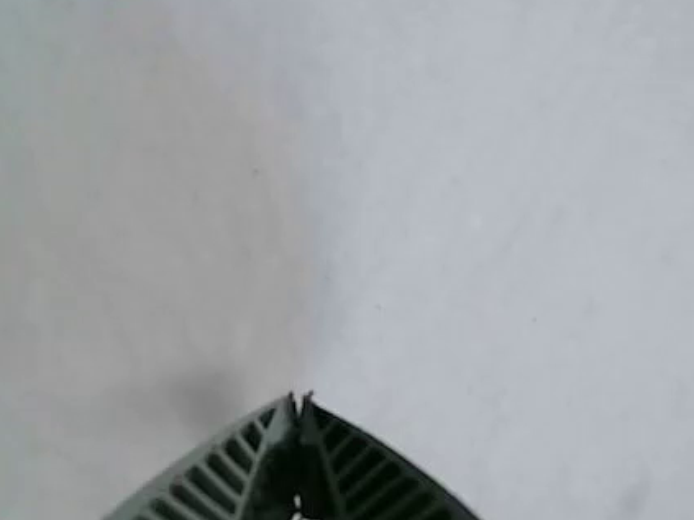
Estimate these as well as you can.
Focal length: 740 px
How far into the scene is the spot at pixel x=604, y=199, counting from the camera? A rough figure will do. 137 millimeters
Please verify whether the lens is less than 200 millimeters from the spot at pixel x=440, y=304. yes
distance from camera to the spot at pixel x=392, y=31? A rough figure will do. 128 millimeters
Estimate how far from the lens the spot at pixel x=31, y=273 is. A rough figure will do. 123 millimeters
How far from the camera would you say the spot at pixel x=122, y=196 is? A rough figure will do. 124 millimeters
